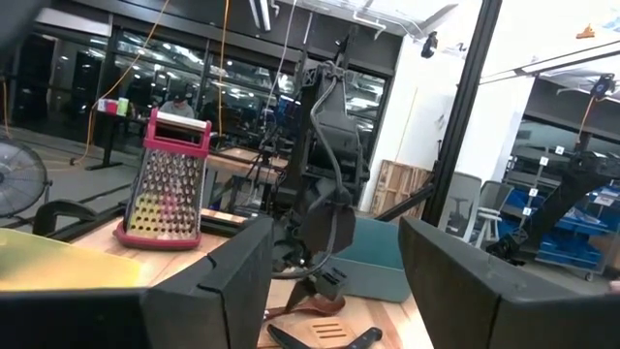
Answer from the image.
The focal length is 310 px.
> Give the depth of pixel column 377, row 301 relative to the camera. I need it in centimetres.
61.9 centimetres
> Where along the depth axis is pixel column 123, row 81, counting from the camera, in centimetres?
437.0 centimetres
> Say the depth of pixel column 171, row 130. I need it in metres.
0.599 metres
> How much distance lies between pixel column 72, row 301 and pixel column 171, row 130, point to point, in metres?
0.622 metres
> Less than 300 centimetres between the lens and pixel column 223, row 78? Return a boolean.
false
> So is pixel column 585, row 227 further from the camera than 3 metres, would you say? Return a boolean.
true
